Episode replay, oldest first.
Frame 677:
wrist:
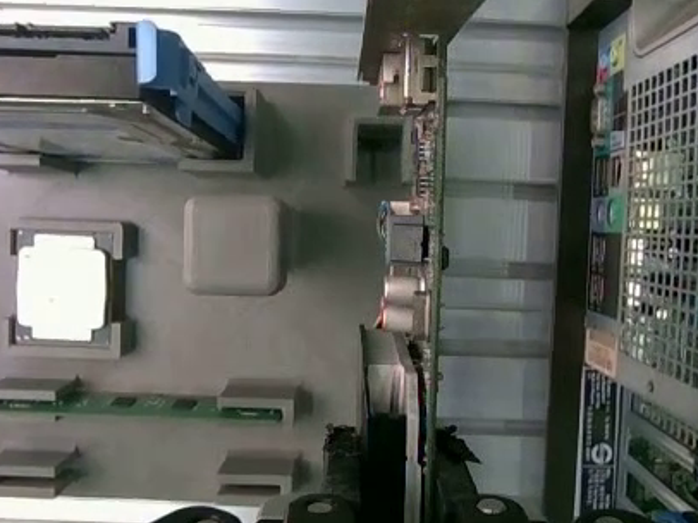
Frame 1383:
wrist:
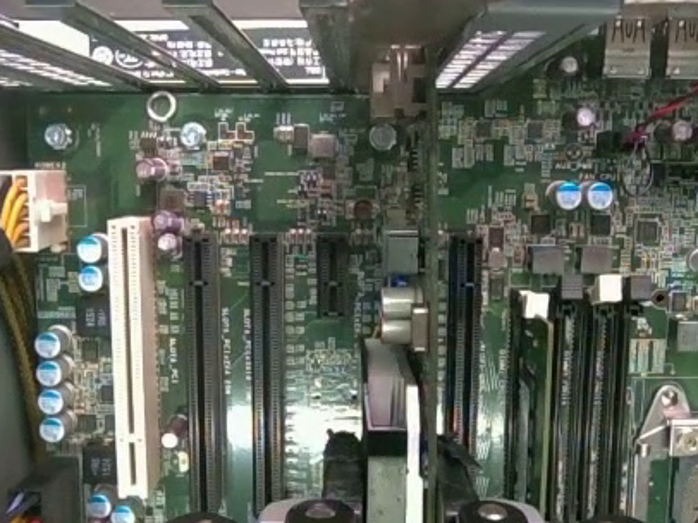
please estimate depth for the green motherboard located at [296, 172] Looks like 20.9 centimetres.
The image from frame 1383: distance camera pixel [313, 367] Looks like 21.6 centimetres.
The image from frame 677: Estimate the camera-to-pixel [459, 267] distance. 33.9 centimetres or so.
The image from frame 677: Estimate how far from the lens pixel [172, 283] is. 33.6 centimetres from the camera.
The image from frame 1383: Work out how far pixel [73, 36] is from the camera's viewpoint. Roughly 12.9 centimetres.
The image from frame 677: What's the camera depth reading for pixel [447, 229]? Its depth is about 33.9 centimetres.
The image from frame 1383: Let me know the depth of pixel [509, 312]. Looks like 21.2 centimetres.
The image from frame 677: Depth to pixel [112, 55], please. Roughly 18.2 centimetres from the viewpoint.
